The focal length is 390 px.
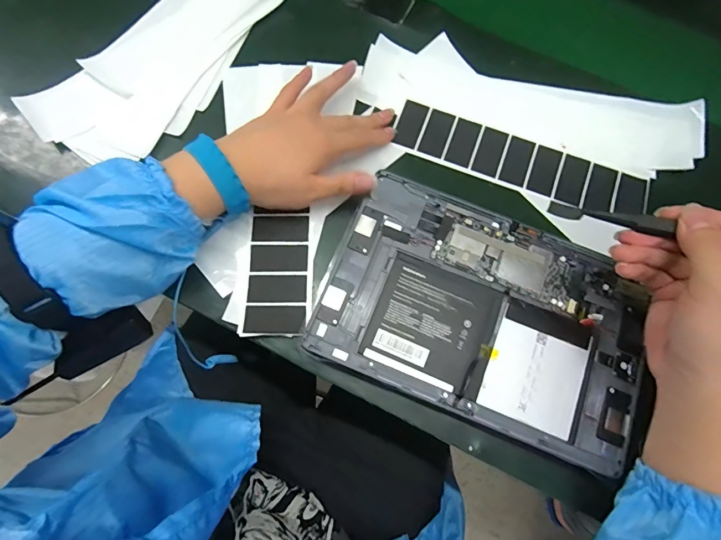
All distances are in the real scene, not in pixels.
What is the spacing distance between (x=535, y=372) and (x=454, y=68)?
0.293 metres

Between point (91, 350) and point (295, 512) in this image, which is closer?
point (91, 350)

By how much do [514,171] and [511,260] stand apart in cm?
9.5

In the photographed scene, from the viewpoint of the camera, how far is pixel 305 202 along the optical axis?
32.5cm

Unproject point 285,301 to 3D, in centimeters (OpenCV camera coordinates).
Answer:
(-6.3, 2.7, 32.9)

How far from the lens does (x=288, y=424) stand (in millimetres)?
459

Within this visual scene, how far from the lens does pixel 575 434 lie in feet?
0.973

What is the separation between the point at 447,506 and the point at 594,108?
1.588 feet

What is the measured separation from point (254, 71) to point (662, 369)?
0.427 metres

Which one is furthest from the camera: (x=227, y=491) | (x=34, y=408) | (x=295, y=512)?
(x=34, y=408)

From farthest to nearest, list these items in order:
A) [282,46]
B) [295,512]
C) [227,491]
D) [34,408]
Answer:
[34,408], [282,46], [295,512], [227,491]

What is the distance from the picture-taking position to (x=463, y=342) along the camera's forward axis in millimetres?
309

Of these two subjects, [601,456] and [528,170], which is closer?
[601,456]

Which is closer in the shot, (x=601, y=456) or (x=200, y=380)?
(x=601, y=456)

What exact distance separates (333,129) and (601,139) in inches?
10.21

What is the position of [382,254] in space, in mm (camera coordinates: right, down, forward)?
(19, -13, 329)

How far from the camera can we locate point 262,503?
347mm

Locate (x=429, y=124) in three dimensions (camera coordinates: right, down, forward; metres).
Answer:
(0.067, -0.141, 0.381)

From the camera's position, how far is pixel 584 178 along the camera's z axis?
369 millimetres

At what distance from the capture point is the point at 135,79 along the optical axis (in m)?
0.383

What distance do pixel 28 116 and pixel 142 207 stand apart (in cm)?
20.9

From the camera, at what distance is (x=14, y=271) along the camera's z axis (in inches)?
10.30

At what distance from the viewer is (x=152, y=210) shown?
0.274 meters
